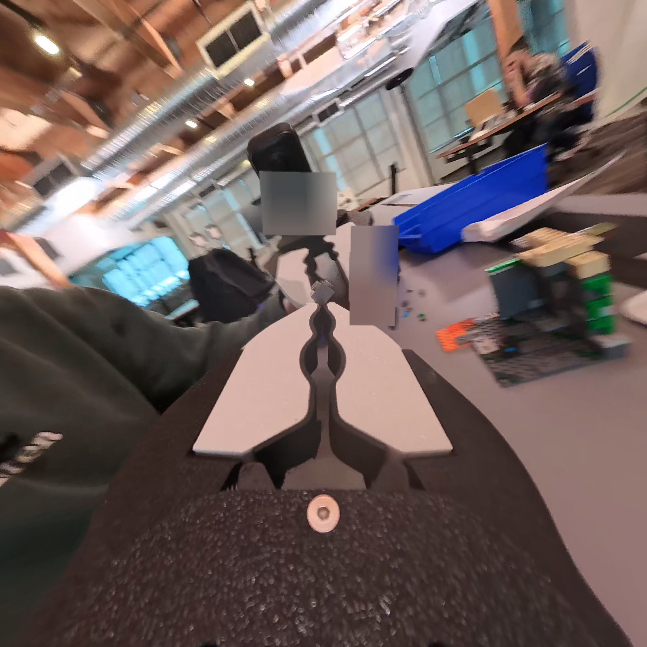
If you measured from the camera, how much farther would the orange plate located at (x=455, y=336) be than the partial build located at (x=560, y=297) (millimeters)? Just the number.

88

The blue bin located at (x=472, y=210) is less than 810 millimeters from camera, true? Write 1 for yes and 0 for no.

1

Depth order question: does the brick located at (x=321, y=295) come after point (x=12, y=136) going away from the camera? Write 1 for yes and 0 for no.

0

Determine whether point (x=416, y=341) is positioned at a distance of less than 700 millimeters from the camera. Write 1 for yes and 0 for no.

1

